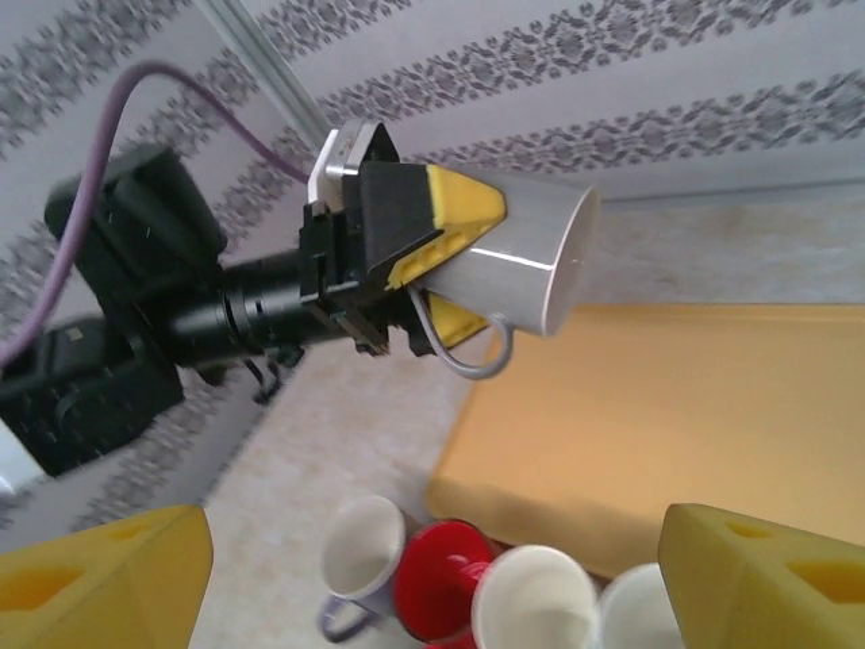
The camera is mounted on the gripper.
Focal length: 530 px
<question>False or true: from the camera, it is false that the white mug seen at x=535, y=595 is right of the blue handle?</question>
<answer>False</answer>
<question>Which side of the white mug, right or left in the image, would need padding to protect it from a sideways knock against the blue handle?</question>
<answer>Left</answer>
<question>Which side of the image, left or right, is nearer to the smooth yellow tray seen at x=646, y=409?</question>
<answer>Right</answer>
